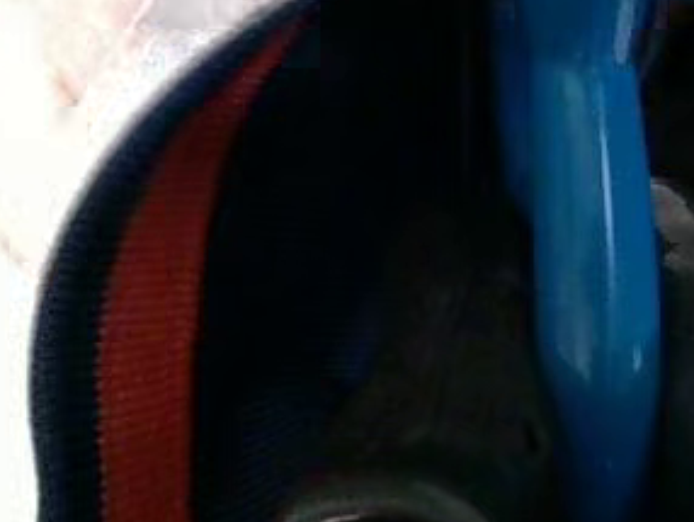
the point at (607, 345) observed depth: 62mm
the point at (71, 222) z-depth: 82mm
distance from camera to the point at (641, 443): 62mm
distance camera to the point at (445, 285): 67mm
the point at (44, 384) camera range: 84mm
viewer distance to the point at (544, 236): 65mm
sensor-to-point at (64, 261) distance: 82mm
